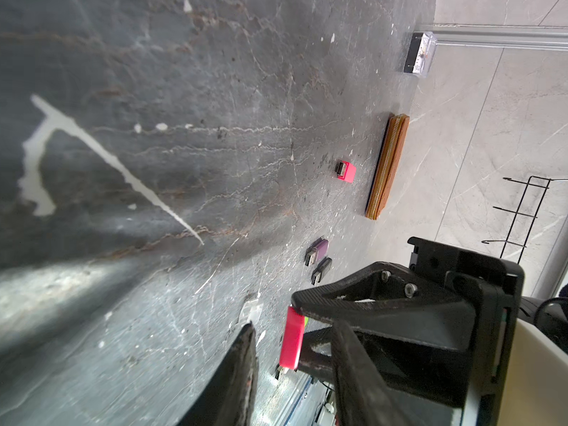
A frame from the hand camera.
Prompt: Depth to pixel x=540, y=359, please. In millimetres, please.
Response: 95mm

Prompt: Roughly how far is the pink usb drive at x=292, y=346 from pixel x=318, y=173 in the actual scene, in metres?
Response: 0.130m

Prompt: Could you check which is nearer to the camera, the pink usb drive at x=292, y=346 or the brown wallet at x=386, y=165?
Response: the pink usb drive

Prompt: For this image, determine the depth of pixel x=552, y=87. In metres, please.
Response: 0.551m

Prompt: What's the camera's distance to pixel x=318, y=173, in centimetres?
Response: 19.9cm

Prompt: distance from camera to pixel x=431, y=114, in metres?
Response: 0.691m

